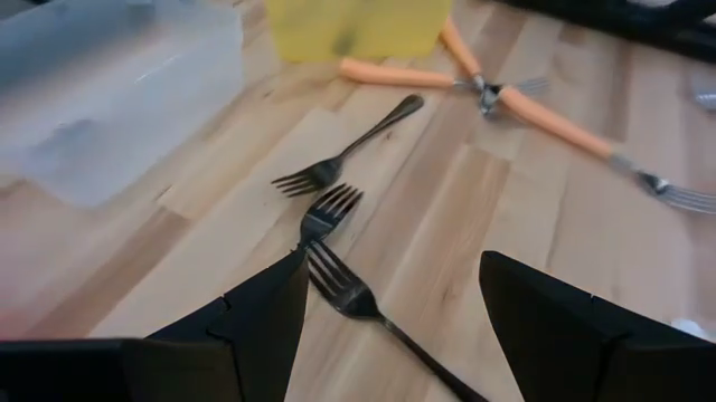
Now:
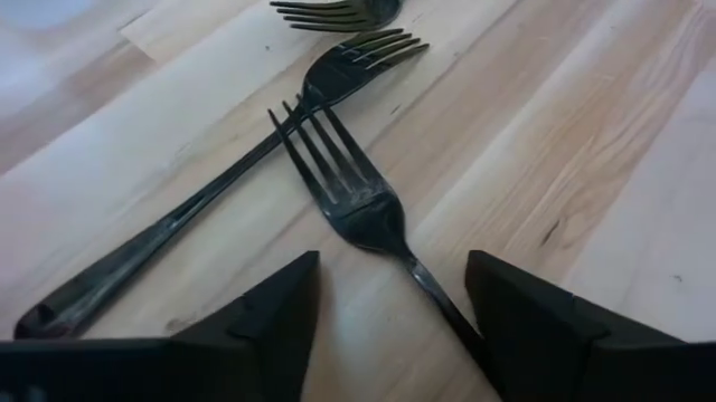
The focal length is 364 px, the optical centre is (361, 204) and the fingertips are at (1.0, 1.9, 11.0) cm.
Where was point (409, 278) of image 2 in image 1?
[382, 329]
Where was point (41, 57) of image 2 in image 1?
[102, 226]
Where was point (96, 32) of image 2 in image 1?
[139, 204]
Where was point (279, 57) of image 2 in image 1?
[273, 209]
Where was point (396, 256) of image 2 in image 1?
[374, 318]
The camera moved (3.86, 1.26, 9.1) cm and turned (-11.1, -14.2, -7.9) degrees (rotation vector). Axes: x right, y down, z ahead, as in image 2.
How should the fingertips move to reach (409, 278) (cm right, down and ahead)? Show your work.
Same point in image 1: (382, 329)
Lens distortion: small
Corrected for the turn = (382, 329) rotated by (11.1, 14.2, 7.9) degrees = (460, 265)
Parallax in x = 460 - 409 = 51 px
Pixels from centre = 460 - 361 = 99 px
Depth = (focal length · move right - pixels from centre · move ahead) / parallax = (364 · 3.86 - 99 · 9.1) / 51 = (1405.04 - 900.9) / 51 = 504.14 / 51 = 9.9 cm
Right of the camera = (x - centre x) · depth / focal length = (409 - 361) · 9.9 / 364 = 1.3 cm
Down from the camera = (y - centre y) · depth / focal length = (278 - 204) · 9.9 / 364 = 2.0 cm
Offset = (right, down, depth) - fingertips = (1.3, 2.0, 9.9) - (1.0, 1.9, 11.0) = (0.3, 0.1, -1.1) cm
Would closing now pinch that exact spot? yes
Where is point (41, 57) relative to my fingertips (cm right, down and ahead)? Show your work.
Same point in image 1: (102, 226)
Lens distortion: small
Corrected for the turn = (102, 226) rotated by (11.1, 14.2, 7.9) degrees = (221, 131)
Parallax in x = 221 - 41 = 180 px
Pixels from centre = 221 - 361 = -140 px
Depth = (focal length · move right - pixels from centre · move ahead) / parallax = (364 · 3.86 - (-140) · 9.1) / 180 = (1405.04 - (-1274)) / 180 = 2679.04 / 180 = 14.9 cm
Right of the camera ≈ -13.3 cm
Down from the camera ≈ -6.1 cm
Offset = (right, down, depth) - fingertips = (-13.3, -6.1, 14.9) - (1.0, 1.9, 11.0) = (-14.3, -8.0, 3.9) cm
Would closing now pinch that exact spot? no
